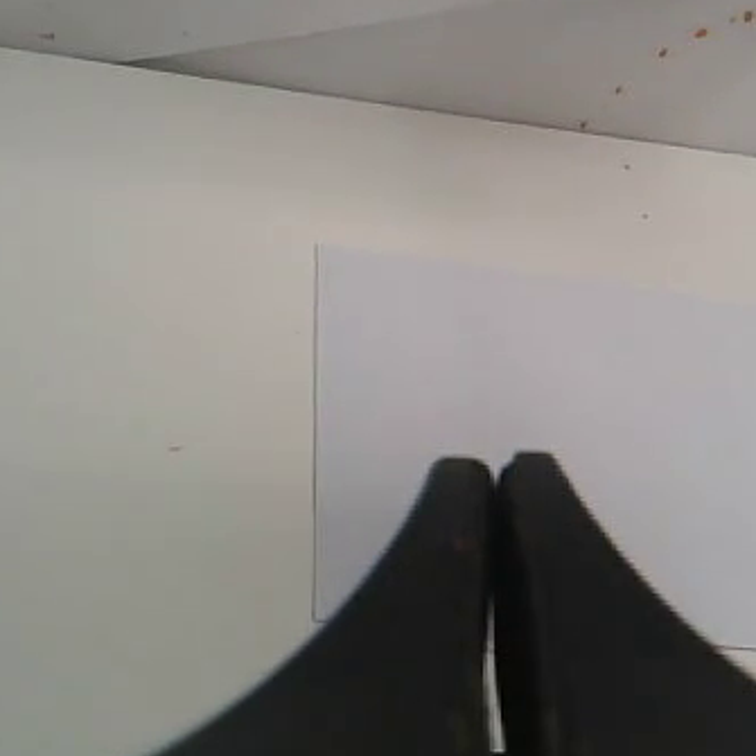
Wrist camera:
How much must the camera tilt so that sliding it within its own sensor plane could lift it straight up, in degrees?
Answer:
43°
